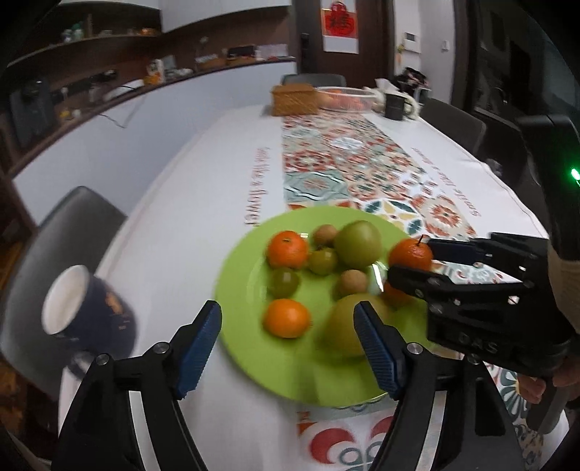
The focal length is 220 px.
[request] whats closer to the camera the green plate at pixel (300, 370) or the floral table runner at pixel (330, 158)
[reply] Measured from the camera, the closer of the green plate at pixel (300, 370) and the floral table runner at pixel (330, 158) is the green plate.
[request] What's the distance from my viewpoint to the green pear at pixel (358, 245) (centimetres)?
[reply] The green pear at pixel (358, 245) is at a depth of 19.8 centimetres.
